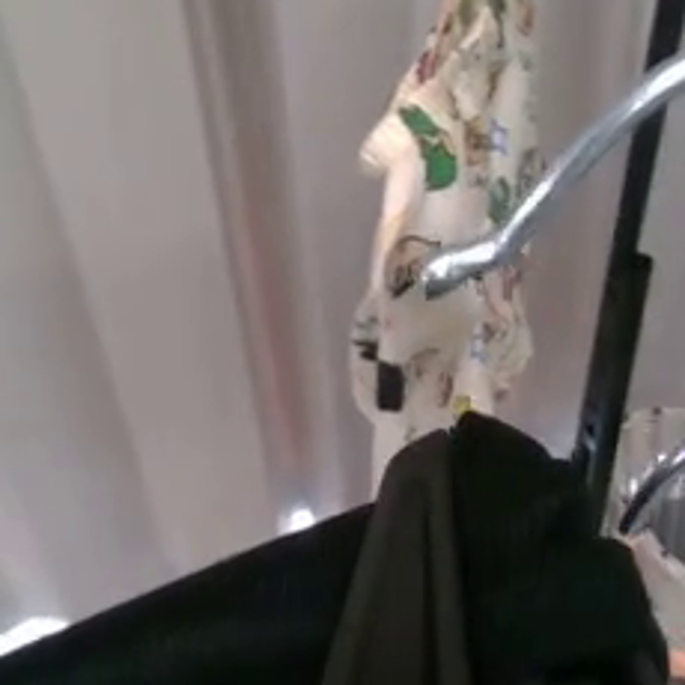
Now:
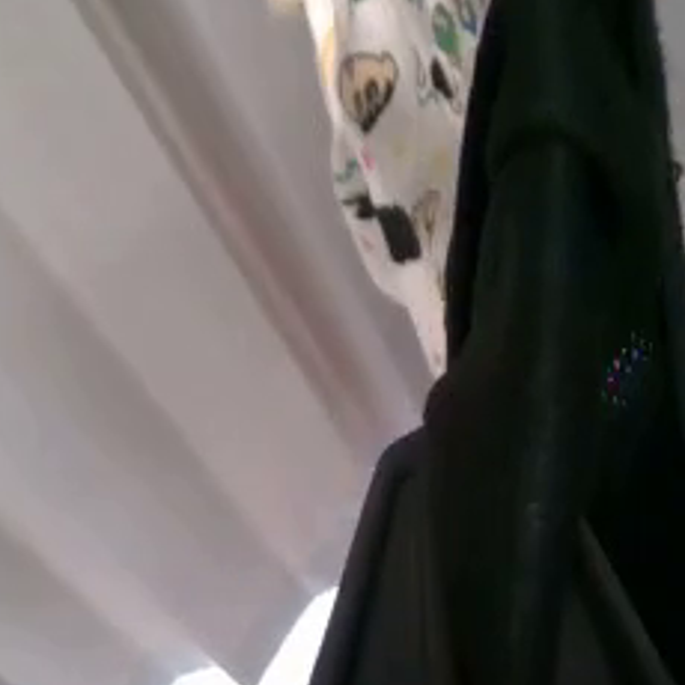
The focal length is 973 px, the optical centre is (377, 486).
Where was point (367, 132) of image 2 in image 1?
[397, 297]
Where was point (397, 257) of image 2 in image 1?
[381, 404]
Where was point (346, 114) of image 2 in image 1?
[385, 281]
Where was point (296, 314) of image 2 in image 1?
[274, 357]
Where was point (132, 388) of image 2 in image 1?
[100, 366]
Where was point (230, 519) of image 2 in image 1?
[140, 513]
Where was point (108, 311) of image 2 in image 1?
[108, 292]
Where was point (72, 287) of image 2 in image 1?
[84, 259]
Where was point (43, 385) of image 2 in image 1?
[20, 333]
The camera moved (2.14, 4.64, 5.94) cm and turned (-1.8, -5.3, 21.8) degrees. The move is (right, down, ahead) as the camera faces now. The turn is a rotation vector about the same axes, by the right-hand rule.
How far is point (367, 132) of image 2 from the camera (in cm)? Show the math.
In image 1: (397, 297)
Lens distortion: small
Without the rotation = (397, 297) rotated by (1.8, 5.3, -21.8) degrees = (407, 254)
Disparity in y = 254 − 132 = 122 px
Pixels from centre = 254 − 486 = -232 px
Depth = (focal length × move down − pixels from centre × move ahead) ÷ disparity = (973 × 4.64 − (-232) × 5.94) ÷ 122 = (4514.72 − (-1378.08)) ÷ 122 = 5892.8 ÷ 122 = 48.3 cm
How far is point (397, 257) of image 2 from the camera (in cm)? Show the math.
In image 1: (381, 404)
Lens distortion: small
Without the rotation = (381, 404) rotated by (1.8, 5.3, -21.8) degrees = (432, 361)
Disparity in y = 361 − 257 = 104 px
Pixels from centre = 361 − 486 = -125 px
Depth = (focal length × move down − pixels from centre × move ahead) ÷ disparity = (973 × 4.64 − (-125) × 5.94) ÷ 104 = (4514.72 − (-742.5)) ÷ 104 = 5257.22 ÷ 104 = 50.6 cm
